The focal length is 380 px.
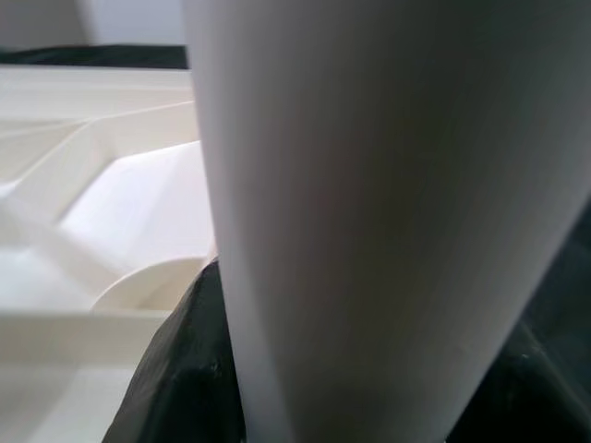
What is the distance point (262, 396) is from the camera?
0.061 metres

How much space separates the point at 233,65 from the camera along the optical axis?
0.159 feet

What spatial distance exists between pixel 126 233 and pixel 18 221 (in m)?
0.055

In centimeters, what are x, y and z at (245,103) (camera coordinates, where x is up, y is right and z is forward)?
(1.5, -0.7, 5.0)

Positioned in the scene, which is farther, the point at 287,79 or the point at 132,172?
the point at 132,172

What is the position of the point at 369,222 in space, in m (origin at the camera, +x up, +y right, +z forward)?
(-0.001, 0.010, 0.050)

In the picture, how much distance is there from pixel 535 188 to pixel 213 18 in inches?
1.80

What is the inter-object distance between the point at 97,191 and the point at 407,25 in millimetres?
250

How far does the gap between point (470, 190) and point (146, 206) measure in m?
0.220

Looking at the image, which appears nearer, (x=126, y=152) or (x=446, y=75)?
(x=446, y=75)

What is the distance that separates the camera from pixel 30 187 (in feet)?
0.712

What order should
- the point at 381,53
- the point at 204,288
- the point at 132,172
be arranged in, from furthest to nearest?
1. the point at 132,172
2. the point at 204,288
3. the point at 381,53

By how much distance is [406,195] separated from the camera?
47mm

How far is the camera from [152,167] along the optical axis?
0.277m

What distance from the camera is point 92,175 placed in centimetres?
26.0

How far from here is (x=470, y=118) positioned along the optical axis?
4.2cm

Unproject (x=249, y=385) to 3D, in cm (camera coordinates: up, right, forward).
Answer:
(-2.8, -0.7, 6.2)

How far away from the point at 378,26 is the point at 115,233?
0.207m

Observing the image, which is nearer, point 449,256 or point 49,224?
point 449,256

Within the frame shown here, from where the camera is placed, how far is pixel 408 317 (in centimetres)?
5.7

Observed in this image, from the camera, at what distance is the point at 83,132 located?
0.271 m

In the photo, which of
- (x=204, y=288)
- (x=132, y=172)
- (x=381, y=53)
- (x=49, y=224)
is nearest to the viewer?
(x=381, y=53)
